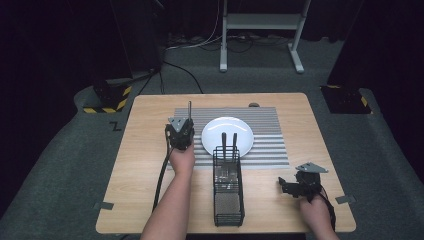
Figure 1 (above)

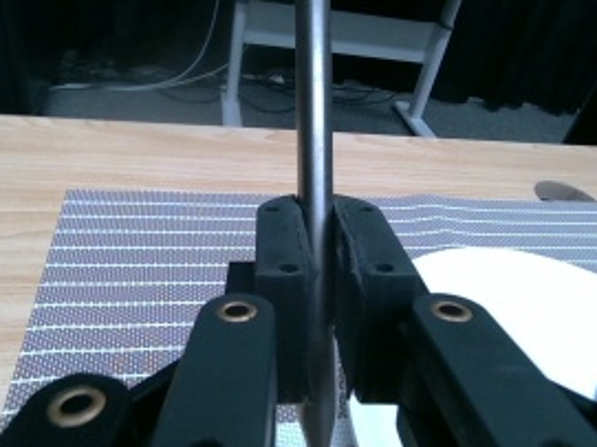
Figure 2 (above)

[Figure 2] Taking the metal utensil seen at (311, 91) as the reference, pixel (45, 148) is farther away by 19.9 cm.
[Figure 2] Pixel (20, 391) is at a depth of 17.7 cm.
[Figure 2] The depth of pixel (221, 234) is 26.7 cm.
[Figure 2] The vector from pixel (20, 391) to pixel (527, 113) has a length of 256.8 cm.
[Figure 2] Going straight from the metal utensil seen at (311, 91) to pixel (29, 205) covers 21.8 cm.
